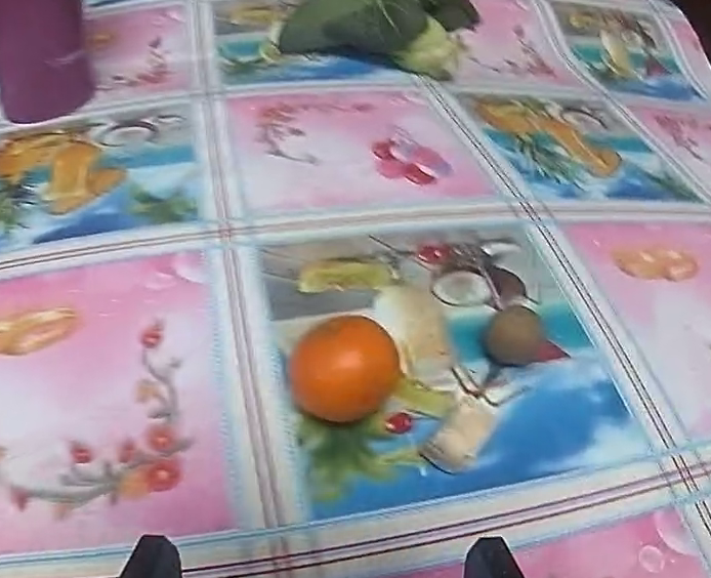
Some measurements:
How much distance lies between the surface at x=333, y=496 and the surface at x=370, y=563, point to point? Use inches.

1.0 inches

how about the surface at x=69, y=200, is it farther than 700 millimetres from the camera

no

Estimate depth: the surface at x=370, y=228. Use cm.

Close to 28.4 centimetres.

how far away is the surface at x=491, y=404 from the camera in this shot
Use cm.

It's roughly 21.7 centimetres from the lens.

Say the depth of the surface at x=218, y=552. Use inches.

The surface at x=218, y=552 sits about 6.6 inches away.

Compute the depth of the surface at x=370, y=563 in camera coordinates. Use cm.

16.9 centimetres from the camera.

